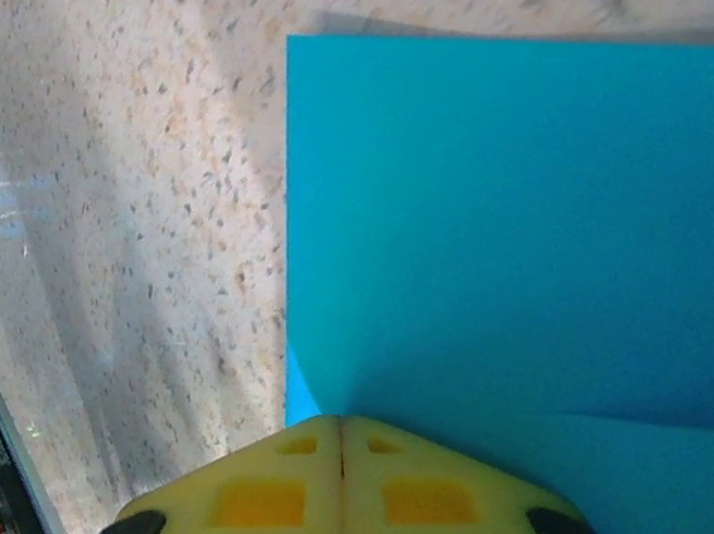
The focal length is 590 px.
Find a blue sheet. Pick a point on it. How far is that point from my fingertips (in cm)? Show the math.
Where the fingertips would meet: pixel (344, 446), depth ≈ 9.3 cm
Blue sheet: pixel (551, 237), depth ≈ 6.4 cm
Forward = object depth - fingertip depth = 6.4 - 9.3 = -2.9 cm
Right of the fingertips ≈ 2.2 cm
Down from the fingertips ≈ -3.4 cm
Distance = √(forward² + right² + down²) = √((-2.9)² + 2.2² + (-3.4)²) = 5.0 cm
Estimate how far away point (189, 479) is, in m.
0.07
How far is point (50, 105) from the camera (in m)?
0.19
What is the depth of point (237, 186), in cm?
11.1
